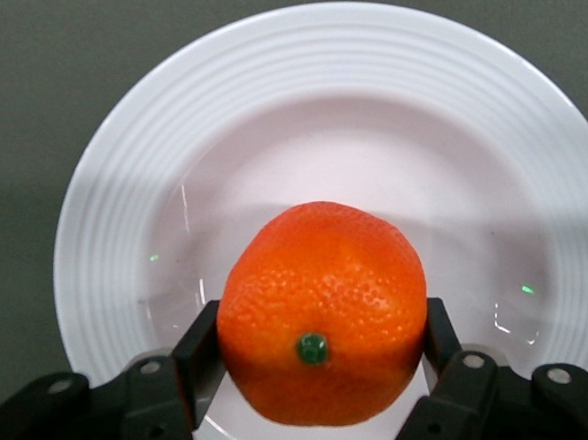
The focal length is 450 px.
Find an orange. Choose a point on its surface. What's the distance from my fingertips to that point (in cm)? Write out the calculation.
Where the fingertips would meet: at (326, 337), depth ≈ 16.4 cm
Orange: at (323, 311), depth ≈ 12.1 cm
Ahead = object depth - fingertip depth = 12.1 - 16.4 = -4.3 cm
Right of the fingertips ≈ 0.2 cm
Down from the fingertips ≈ -2.3 cm
Distance = sqrt(ahead^2 + right^2 + down^2) = sqrt((-4.3)^2 + 0.2^2 + (-2.3)^2) = 4.9 cm
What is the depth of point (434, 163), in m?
0.181
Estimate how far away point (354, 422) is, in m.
0.131
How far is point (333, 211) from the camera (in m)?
0.152
